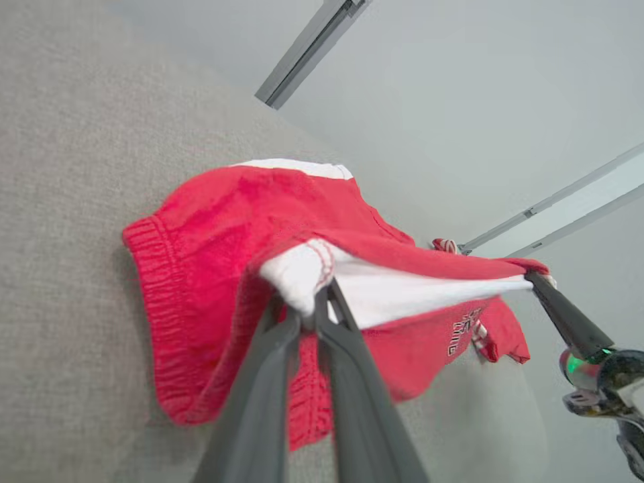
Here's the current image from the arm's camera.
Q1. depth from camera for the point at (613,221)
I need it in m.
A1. About 1.052m

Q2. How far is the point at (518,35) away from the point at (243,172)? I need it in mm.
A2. About 782mm

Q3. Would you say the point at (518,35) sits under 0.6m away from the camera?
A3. No

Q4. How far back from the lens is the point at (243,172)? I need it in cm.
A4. About 24.0cm

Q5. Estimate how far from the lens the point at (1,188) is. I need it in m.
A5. About 0.138m

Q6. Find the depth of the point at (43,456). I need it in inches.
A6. About 4.2in

